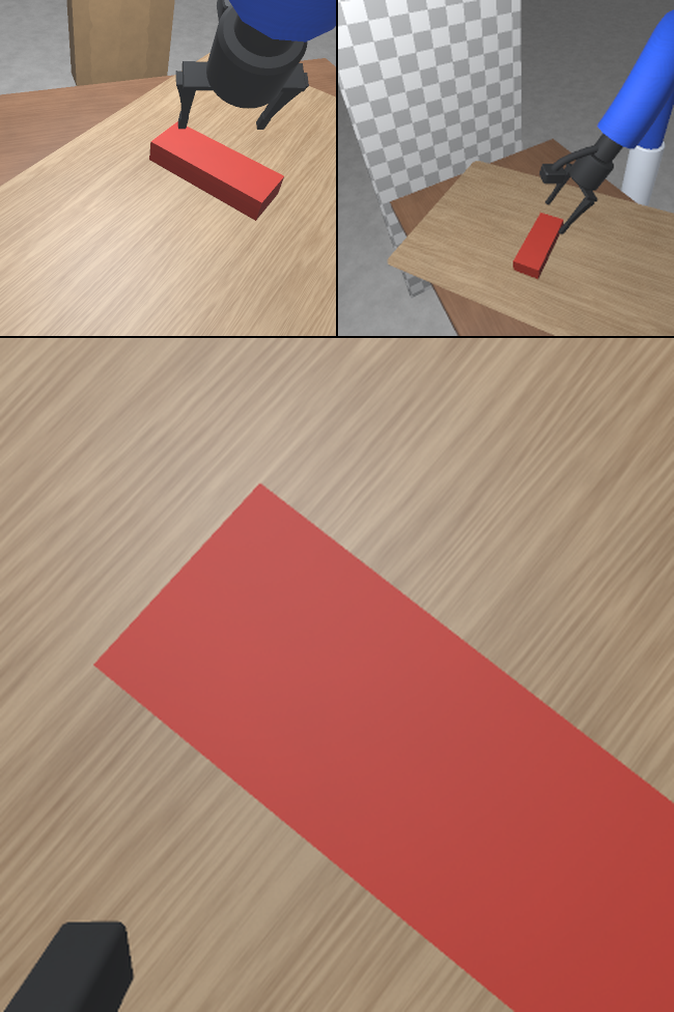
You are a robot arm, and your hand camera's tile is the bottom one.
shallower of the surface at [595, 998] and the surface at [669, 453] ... surface at [595, 998]
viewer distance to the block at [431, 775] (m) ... 0.166
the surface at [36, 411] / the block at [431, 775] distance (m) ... 0.144
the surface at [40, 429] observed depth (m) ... 0.219
